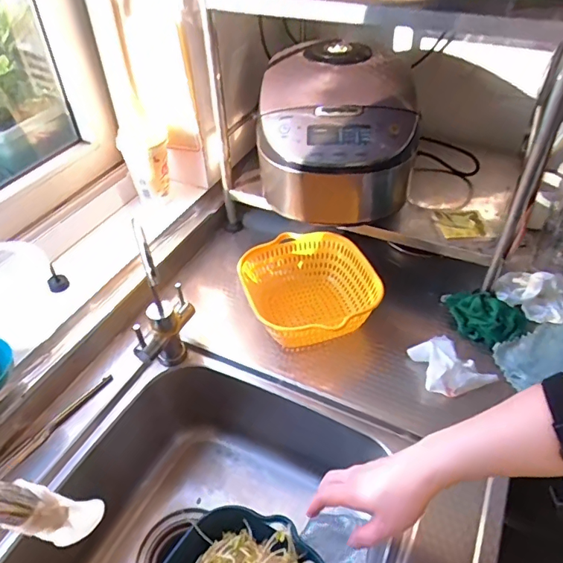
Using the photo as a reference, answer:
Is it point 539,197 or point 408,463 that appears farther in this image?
point 539,197

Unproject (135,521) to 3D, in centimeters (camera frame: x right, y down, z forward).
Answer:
(-22.4, 36.8, 72.4)

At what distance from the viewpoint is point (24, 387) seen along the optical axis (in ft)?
2.09

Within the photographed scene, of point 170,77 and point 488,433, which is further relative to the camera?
point 170,77

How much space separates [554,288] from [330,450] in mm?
441

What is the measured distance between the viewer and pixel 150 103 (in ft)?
2.75

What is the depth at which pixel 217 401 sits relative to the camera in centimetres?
75.1

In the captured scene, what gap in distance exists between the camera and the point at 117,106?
2.806 ft

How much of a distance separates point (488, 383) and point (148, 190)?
2.120 feet

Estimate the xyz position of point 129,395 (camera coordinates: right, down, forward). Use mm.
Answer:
(-227, 170, 708)

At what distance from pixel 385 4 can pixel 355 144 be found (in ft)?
0.61

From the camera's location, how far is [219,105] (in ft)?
2.62

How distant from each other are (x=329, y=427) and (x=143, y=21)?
27.00 inches

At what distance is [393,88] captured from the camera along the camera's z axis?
77.9 cm

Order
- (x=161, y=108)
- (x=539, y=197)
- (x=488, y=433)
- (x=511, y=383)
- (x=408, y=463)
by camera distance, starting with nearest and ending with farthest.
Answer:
(x=488, y=433) < (x=408, y=463) < (x=511, y=383) < (x=161, y=108) < (x=539, y=197)

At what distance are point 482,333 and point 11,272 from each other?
69.8 cm

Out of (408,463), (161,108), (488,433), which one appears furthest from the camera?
(161,108)

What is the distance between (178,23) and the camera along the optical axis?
72.8 centimetres

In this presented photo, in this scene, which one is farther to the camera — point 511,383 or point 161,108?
point 161,108

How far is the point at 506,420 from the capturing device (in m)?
0.40

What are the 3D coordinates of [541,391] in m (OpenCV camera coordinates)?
(0.213, 0.090, 0.387)

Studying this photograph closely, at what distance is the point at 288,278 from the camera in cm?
82.5

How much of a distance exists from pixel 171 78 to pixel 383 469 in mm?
687
